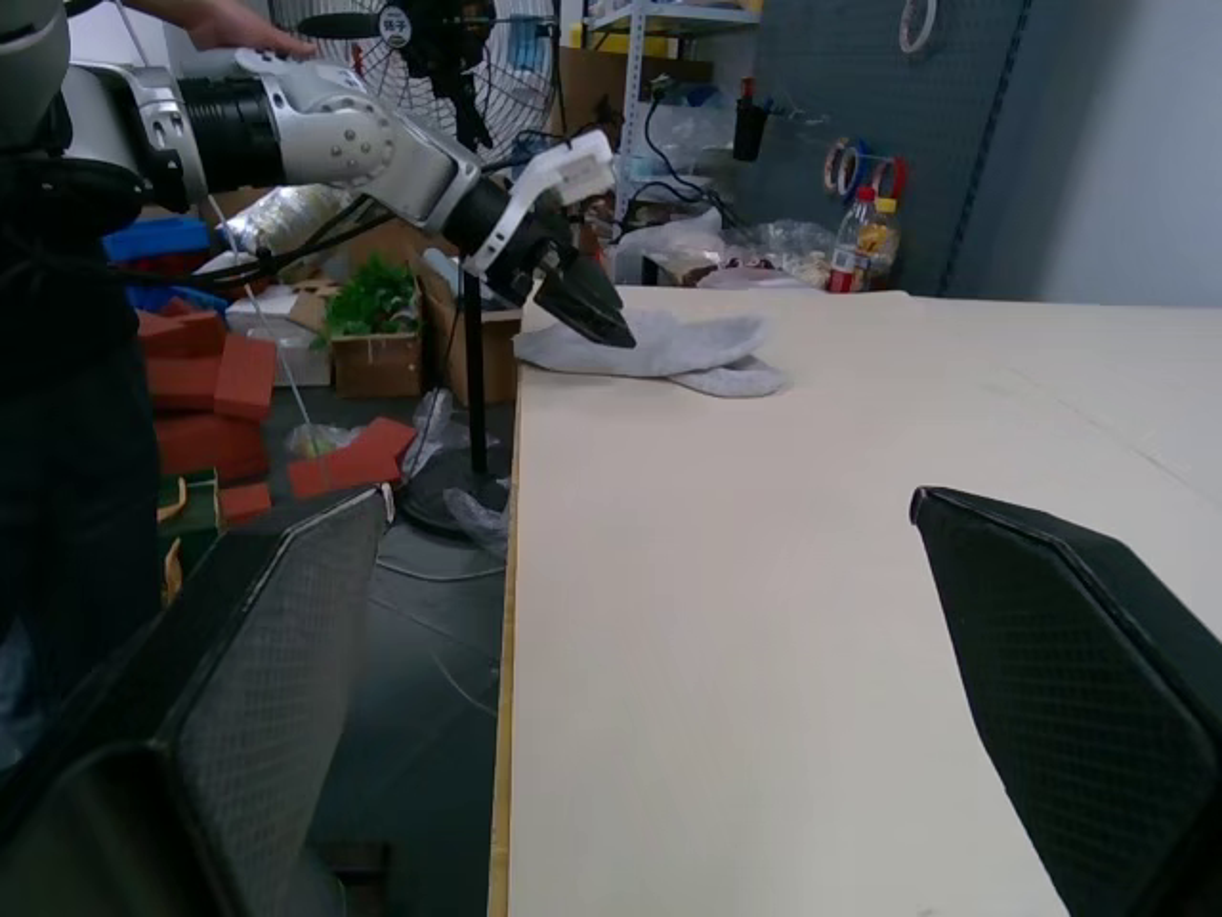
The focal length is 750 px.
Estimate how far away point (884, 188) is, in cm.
118.1
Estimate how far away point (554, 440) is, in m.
0.42
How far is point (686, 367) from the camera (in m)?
0.52
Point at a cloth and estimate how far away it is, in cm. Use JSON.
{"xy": [707, 358], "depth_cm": 52.5}
